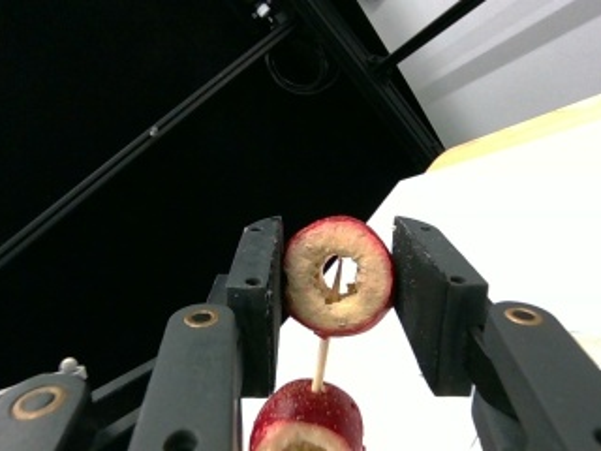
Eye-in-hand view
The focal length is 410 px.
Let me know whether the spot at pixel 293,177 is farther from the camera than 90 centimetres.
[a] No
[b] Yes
b

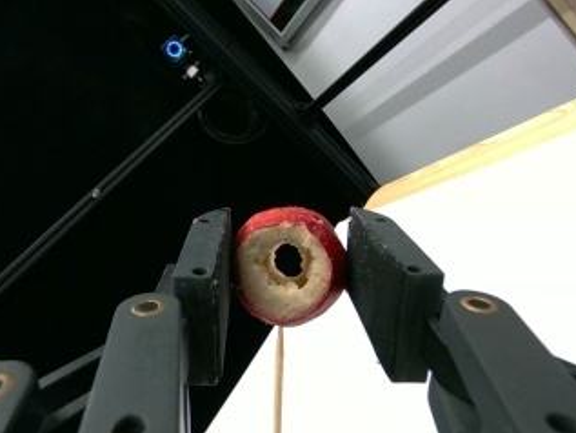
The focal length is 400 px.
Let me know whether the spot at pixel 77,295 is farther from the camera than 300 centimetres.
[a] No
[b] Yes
a

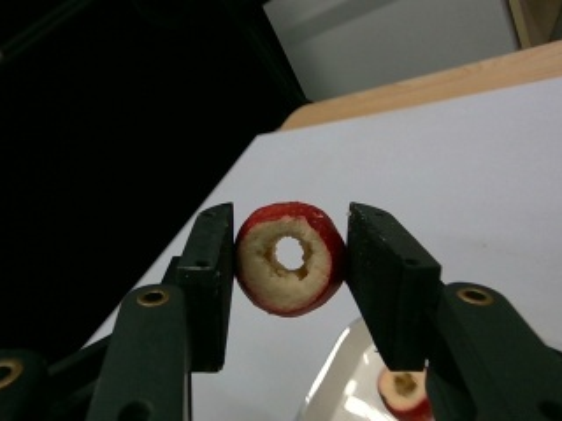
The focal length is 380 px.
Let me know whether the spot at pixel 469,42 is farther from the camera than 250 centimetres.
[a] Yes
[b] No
b

